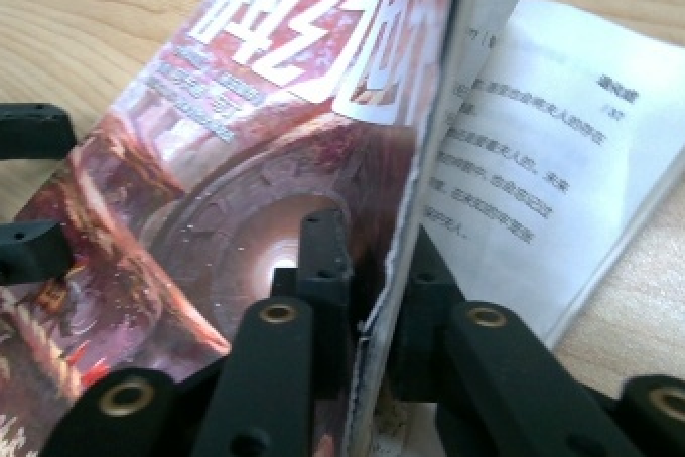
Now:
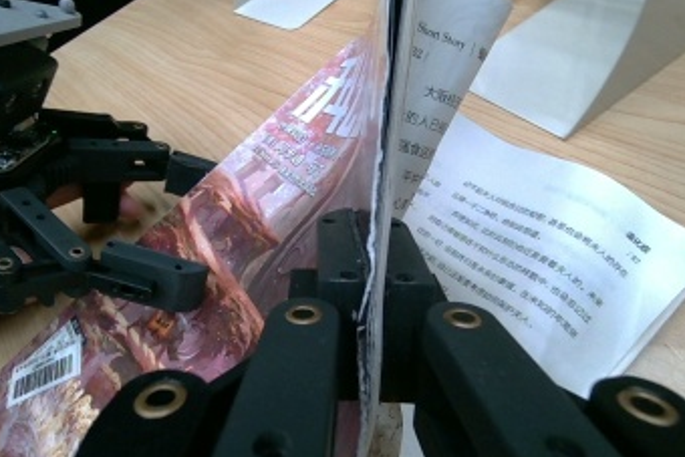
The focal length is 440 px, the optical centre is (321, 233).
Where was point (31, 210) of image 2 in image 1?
moved
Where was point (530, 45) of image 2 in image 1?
out of view
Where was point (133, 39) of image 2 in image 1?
out of view
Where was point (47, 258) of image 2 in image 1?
moved
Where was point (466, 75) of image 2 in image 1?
out of view
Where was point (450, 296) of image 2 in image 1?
hidden
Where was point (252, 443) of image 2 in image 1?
on the gripper
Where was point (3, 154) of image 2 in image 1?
out of view
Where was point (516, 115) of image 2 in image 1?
out of view
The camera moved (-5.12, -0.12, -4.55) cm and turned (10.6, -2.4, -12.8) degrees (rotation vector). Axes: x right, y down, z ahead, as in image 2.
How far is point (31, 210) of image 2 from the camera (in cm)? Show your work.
Match in image 1: it moved, so can't triangulate
Depth ≈ 16.6 cm
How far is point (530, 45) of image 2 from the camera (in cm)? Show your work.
Match in image 1: out of view, so can't triangulate
Depth ≈ 25.5 cm
